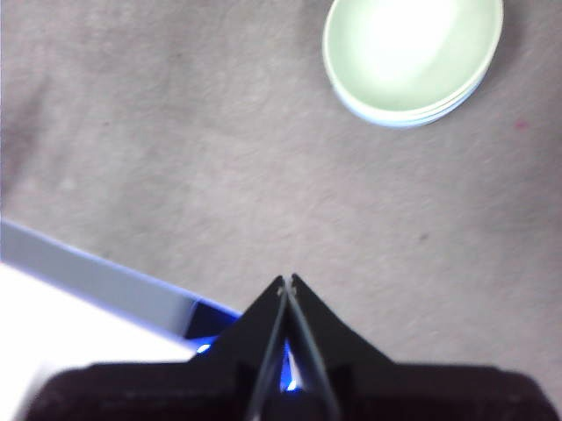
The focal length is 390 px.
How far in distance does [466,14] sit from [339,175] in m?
0.179

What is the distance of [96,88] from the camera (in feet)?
1.636

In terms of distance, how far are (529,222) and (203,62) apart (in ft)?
1.243

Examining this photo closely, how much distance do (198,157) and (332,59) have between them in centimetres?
18.4

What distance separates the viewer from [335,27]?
0.363m

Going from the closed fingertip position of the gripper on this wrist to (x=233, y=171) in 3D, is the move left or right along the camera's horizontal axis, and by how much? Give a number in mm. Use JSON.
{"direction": "left", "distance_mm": 60}

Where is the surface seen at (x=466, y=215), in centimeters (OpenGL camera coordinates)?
(16.5, -0.6, -36.8)

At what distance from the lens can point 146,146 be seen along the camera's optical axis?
1.536 feet

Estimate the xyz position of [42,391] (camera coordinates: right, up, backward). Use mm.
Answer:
(-33, -25, -54)

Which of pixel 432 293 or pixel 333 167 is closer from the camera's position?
pixel 432 293

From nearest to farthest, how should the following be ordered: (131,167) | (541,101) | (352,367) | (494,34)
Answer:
(352,367), (494,34), (541,101), (131,167)

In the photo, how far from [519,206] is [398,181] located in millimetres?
107

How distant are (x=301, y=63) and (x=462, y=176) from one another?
0.673 ft

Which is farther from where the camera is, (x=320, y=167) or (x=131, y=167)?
(x=131, y=167)

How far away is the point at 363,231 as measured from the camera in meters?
0.390

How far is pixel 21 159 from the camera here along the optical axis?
1.683 feet

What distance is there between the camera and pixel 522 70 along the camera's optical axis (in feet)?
1.223

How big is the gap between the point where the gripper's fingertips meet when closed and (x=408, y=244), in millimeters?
270

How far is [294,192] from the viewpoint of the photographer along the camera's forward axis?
16.31 inches

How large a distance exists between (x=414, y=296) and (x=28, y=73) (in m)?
0.560

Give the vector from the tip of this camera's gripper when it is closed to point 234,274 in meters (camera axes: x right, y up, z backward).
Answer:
(-0.057, -0.044, -0.285)

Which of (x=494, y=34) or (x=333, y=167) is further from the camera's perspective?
(x=333, y=167)

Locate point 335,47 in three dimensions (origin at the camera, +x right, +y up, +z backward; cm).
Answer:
(4.3, 14.9, -36.6)

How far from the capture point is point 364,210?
15.47 inches

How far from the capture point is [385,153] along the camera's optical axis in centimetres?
39.6

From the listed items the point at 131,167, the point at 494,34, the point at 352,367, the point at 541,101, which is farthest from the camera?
the point at 131,167

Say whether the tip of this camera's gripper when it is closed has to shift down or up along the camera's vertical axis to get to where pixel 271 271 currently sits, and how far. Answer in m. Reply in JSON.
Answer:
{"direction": "down", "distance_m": 0.039}
